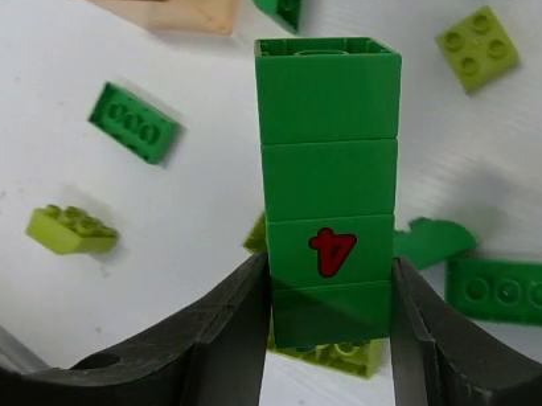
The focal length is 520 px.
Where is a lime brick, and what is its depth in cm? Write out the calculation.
Location: (477, 45)
Endpoints: (461, 21), (496, 79)
Size in the image = √((496 − 461)² + (79 − 21)²) = 68 px
Actual size ≈ 3.5 cm
Distance = focal length × actual size / size in the image = 520 × 3.5 / 68 = 26.8 cm
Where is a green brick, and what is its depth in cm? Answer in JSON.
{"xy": [510, 290], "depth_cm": 26.1}
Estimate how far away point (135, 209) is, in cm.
35.4
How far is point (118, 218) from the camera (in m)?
0.358
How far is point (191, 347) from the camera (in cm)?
8.2
